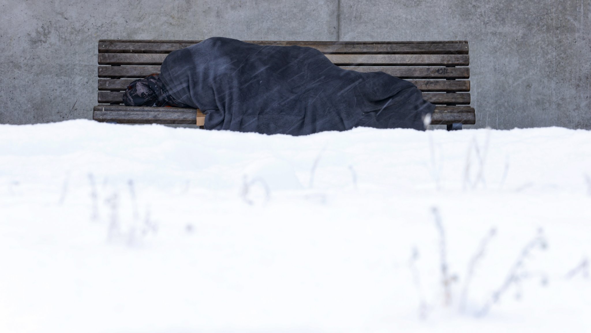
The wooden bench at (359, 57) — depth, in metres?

Approx. 4.159m.

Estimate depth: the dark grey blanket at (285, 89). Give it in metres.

Approx. 3.738m.

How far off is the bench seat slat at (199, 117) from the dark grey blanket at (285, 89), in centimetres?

Approx. 44.9cm.

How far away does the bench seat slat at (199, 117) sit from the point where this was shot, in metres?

Approx. 3.714m.

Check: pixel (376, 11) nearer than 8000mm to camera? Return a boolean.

True

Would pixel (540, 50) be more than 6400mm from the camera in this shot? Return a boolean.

False

